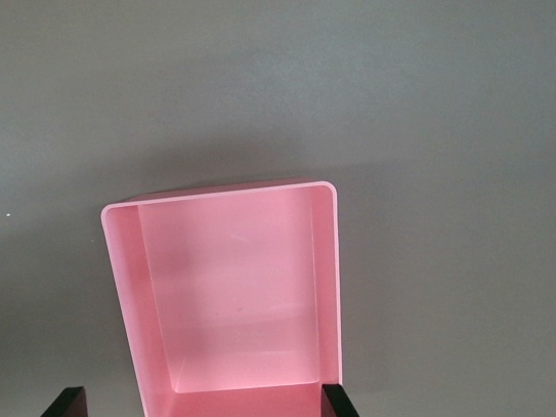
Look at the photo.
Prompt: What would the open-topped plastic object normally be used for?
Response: holding or storing small items

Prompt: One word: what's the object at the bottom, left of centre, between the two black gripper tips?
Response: bin

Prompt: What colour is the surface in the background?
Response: The surface is grey.

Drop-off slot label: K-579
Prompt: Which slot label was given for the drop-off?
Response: The drop-off slot label is K-579.

Prompt: How far are the gripper fingertips from the pink bin at <331, 308>?
Response: around 32.9 cm

